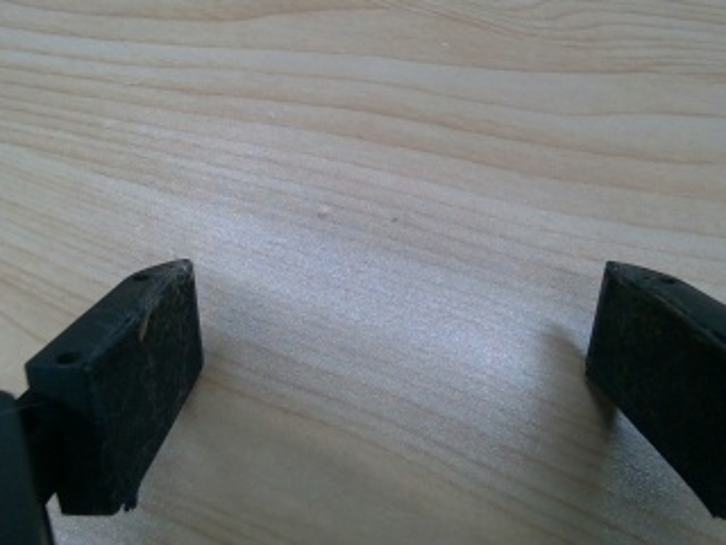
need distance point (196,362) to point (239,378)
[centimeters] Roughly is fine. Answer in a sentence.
The segment joining point (196,362) and point (239,378) has a length of 1 cm.
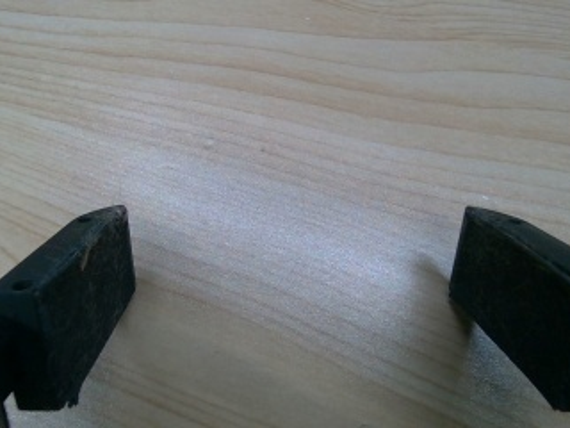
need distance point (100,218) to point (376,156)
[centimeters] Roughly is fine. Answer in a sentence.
The segment joining point (100,218) and point (376,156) has a length of 8 cm.
